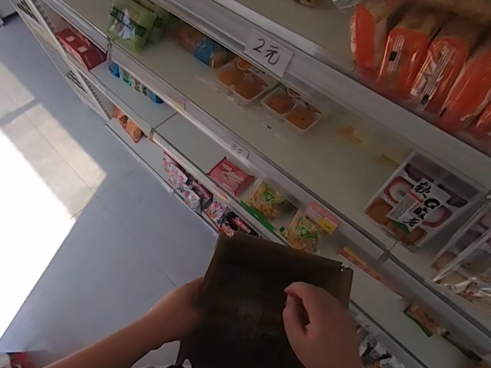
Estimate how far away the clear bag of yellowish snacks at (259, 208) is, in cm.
98.6
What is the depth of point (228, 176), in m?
1.046
